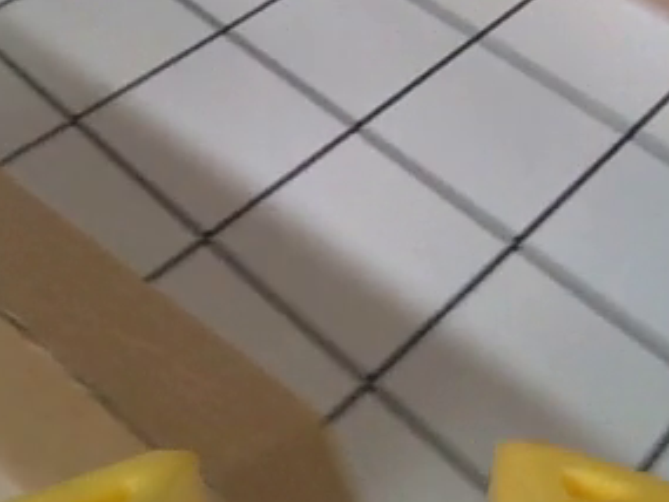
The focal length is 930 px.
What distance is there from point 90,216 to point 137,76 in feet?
0.30

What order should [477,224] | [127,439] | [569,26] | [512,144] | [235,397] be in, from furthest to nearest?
1. [569,26]
2. [512,144]
3. [477,224]
4. [235,397]
5. [127,439]

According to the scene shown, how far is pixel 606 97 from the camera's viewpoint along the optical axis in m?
0.49

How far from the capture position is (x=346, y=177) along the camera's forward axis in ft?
1.46

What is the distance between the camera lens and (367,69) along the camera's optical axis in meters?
0.49

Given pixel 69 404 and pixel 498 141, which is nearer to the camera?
pixel 69 404

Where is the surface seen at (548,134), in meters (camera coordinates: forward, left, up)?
(0.469, -0.108, 0.059)

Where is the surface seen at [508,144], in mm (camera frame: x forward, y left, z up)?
(464, -87, 54)

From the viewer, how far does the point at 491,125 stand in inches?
18.54

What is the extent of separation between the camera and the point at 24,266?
20.0 cm

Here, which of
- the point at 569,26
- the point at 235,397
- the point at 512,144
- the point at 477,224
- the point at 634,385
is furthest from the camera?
the point at 569,26

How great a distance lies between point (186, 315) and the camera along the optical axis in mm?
209

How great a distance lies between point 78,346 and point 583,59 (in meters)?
0.39

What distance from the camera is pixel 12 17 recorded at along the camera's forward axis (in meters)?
0.50

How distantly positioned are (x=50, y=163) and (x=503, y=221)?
216 millimetres

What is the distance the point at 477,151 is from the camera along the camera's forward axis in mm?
460

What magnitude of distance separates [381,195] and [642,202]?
0.13 m

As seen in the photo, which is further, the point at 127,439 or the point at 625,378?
the point at 625,378

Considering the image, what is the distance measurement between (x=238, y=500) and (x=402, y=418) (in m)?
0.21

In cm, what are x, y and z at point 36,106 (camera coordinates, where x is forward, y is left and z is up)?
(46.0, 15.0, 7.3)

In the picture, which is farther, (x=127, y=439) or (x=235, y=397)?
(x=235, y=397)

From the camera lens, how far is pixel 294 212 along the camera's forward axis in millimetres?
431
